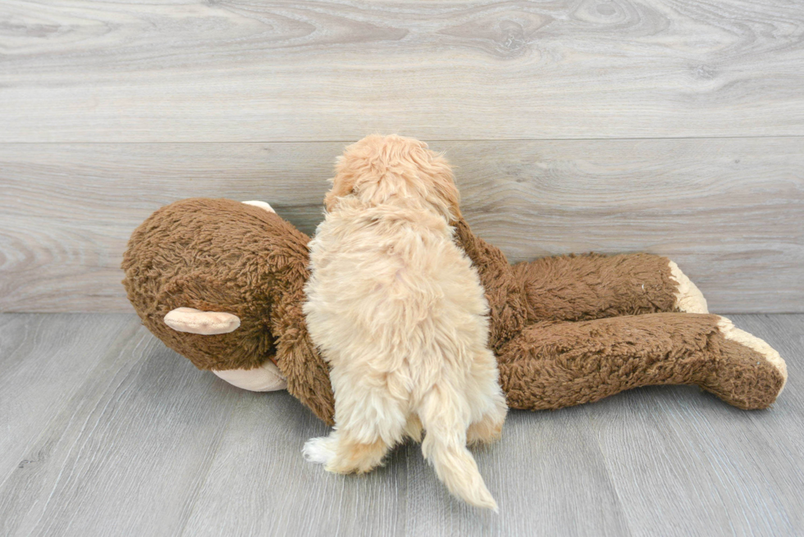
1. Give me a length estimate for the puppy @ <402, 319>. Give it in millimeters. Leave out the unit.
330
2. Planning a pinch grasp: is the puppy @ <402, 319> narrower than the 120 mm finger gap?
no
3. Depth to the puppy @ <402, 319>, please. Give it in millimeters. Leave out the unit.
548
